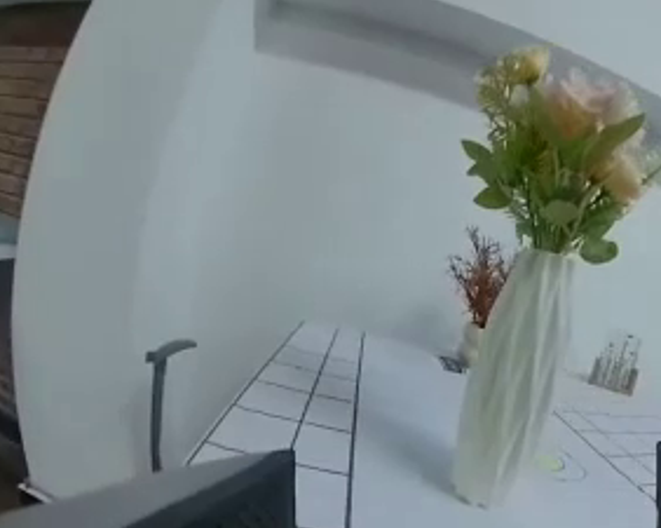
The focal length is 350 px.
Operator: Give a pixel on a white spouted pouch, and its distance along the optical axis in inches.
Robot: not visible
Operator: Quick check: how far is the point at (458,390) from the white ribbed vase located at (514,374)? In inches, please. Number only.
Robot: 11.5
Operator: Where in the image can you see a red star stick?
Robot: not visible
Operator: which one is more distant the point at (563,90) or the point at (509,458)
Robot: point at (509,458)
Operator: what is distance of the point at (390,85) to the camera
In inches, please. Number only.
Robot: 31.8
